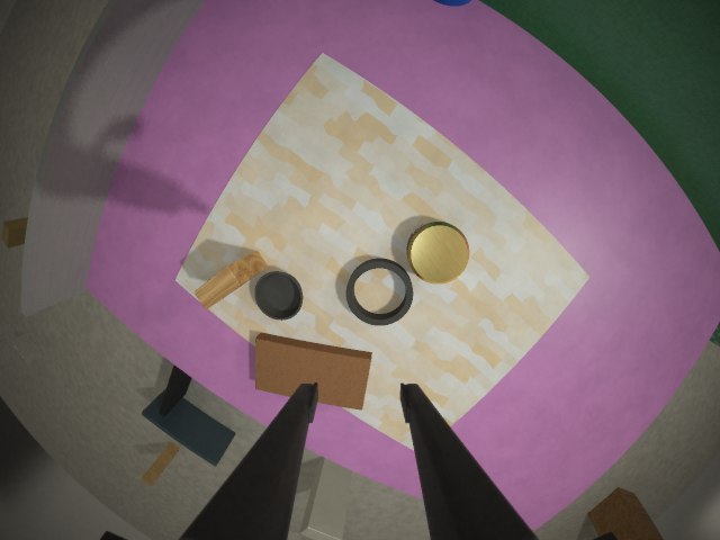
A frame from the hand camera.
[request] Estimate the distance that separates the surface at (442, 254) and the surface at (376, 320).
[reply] 133 millimetres
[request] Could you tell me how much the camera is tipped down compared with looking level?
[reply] 76°
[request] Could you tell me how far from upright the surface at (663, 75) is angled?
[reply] 0°
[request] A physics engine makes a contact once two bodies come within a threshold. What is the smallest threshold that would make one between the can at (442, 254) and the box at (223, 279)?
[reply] 208 millimetres
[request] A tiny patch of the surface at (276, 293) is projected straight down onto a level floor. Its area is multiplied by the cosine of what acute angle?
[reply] 0°
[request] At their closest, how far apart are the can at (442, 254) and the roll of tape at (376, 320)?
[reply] 10 millimetres
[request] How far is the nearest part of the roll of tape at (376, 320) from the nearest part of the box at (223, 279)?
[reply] 125 millimetres
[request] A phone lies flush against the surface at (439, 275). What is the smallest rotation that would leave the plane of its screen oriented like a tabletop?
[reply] 0°
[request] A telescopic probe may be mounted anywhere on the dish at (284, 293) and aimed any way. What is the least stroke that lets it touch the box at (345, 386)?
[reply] 37 millimetres
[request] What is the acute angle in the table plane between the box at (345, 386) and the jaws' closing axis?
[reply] 8°
